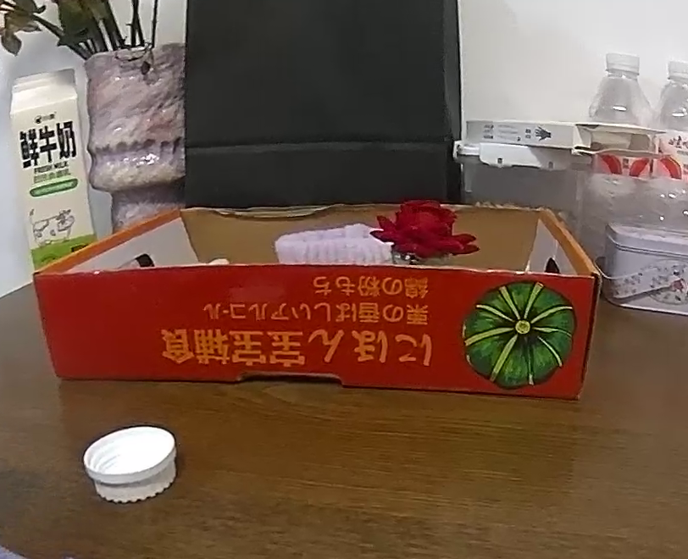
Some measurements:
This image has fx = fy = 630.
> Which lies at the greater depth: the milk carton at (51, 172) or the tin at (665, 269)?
milk carton
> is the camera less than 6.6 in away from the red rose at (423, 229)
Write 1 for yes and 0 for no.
0
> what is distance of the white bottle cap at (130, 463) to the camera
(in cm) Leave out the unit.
24.2
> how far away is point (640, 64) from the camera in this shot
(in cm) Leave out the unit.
53.0
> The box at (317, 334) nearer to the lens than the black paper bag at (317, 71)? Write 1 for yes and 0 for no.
1
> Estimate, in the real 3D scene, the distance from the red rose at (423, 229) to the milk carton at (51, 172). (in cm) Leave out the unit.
41.8
